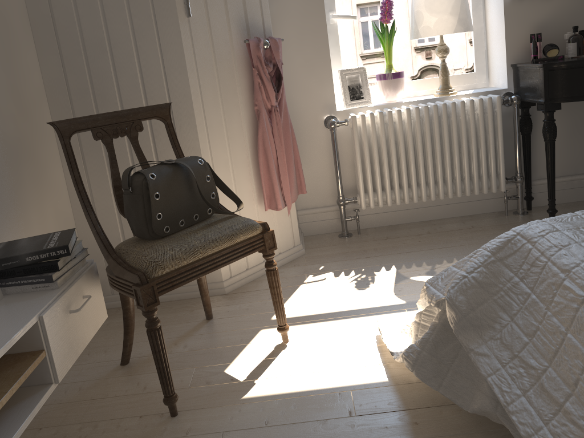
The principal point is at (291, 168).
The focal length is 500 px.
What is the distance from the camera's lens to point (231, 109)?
228 centimetres

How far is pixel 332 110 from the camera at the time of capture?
2791mm

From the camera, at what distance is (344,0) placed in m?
2.92

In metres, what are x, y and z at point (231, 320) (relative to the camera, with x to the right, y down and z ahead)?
(-0.24, 0.61, 2.04)

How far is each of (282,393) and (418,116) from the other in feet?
5.30

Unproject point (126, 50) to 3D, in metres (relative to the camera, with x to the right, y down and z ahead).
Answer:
(-0.69, -0.49, 2.09)

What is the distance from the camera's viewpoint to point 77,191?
1.68 meters

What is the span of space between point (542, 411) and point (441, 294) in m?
0.40

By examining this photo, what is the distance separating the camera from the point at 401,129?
265cm

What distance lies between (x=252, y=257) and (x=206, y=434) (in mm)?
1060

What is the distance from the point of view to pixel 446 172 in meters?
2.71

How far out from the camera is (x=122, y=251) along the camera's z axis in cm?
158

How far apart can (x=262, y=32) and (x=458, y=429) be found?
1805mm

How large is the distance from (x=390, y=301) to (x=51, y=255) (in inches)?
49.5

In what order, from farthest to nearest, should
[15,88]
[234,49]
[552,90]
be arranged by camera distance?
[552,90]
[234,49]
[15,88]

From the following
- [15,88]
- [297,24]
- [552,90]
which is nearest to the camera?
[15,88]

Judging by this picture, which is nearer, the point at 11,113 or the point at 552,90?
the point at 11,113

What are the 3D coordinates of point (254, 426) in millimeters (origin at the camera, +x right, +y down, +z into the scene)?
(-106, 722, 1405)

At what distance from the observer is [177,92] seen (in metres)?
2.12

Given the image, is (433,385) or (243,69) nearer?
(433,385)

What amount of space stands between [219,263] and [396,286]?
884mm

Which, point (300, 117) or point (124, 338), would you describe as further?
point (300, 117)

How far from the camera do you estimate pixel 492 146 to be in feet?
8.76
